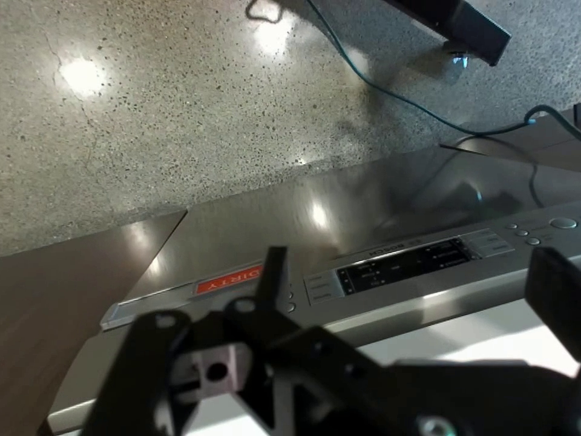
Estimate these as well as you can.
Find the depth of the round button at (563, 224). [centimetres]
=> 38.4 cm
If I'm looking through this camera, how far away is the display at (407, 264) (centimetres)?
=> 38.1 cm
Would you say the spot at (503, 58) lies more than 50 cm from where the camera is?
=> Yes
How much distance separates the camera from the spot at (295, 57) (centimetres)?
=> 104.2 cm
